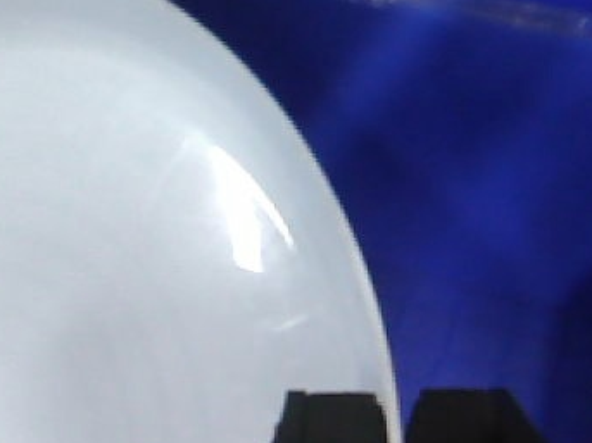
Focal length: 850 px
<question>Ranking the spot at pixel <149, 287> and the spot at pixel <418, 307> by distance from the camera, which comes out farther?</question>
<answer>the spot at pixel <418, 307></answer>
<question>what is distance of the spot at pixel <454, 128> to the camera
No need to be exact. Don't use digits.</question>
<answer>forty-seven centimetres</answer>
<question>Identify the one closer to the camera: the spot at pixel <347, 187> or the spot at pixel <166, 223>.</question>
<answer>the spot at pixel <166, 223></answer>
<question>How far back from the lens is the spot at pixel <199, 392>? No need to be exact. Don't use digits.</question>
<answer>sixteen centimetres</answer>
